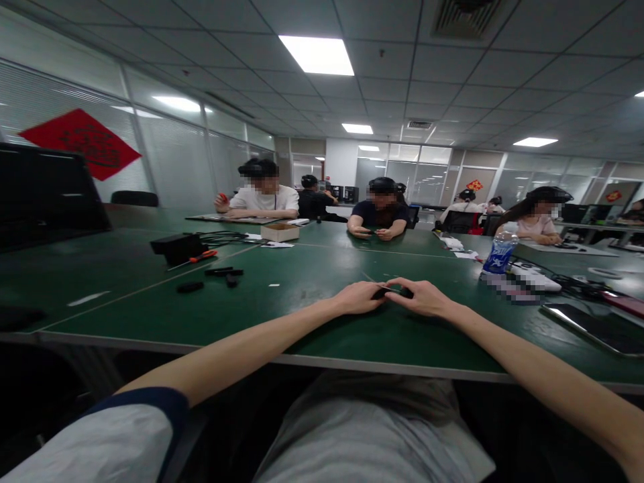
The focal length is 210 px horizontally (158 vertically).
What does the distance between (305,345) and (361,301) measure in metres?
0.124

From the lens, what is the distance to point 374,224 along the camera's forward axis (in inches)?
53.60

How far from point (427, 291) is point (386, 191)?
3.163ft

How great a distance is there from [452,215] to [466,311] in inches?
97.54

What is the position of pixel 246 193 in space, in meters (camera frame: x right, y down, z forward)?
(-0.537, -0.482, 1.799)

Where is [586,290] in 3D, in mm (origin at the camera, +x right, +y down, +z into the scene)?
(761, 192, 422)

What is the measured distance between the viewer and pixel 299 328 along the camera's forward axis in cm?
33.5

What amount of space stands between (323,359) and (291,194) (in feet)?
4.949

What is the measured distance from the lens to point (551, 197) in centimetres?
98.4

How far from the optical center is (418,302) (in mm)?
350

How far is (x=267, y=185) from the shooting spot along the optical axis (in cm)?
158.0

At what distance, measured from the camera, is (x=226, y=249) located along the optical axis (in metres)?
0.846

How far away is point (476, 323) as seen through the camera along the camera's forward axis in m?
0.282

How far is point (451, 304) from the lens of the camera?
32.9cm

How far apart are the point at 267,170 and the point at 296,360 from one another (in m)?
1.510

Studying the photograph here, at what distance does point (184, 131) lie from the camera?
423.6 cm

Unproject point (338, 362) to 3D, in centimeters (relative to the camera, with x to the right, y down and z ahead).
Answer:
(2.6, 22.8, 30.0)

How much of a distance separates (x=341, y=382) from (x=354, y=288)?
0.268m
